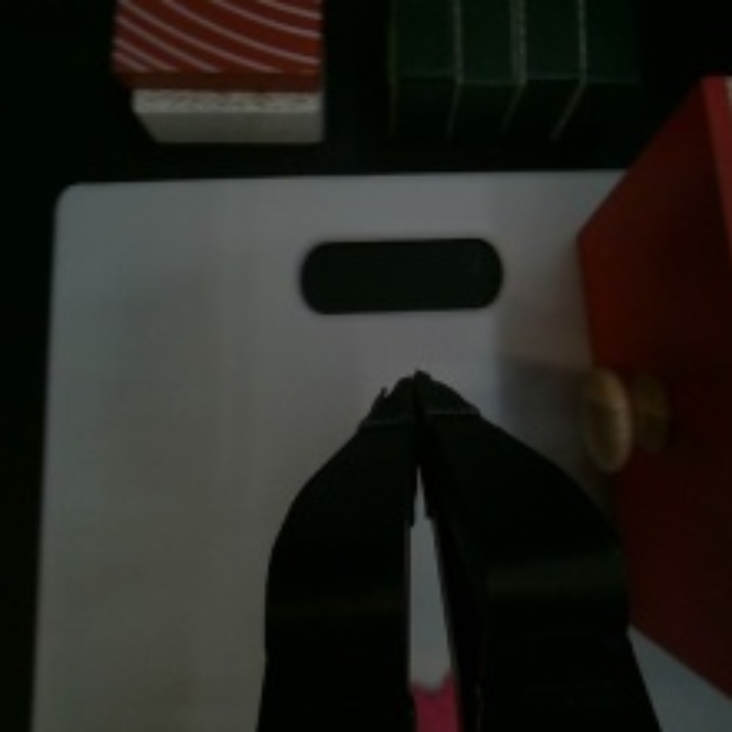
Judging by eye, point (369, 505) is 8.6 centimeters from the camera.
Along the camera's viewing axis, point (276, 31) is 19.2 centimeters out.
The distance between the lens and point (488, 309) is 21.2 centimeters.
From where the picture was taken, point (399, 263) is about 21.5 centimeters away.
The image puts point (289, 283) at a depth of 21.4 centimeters.
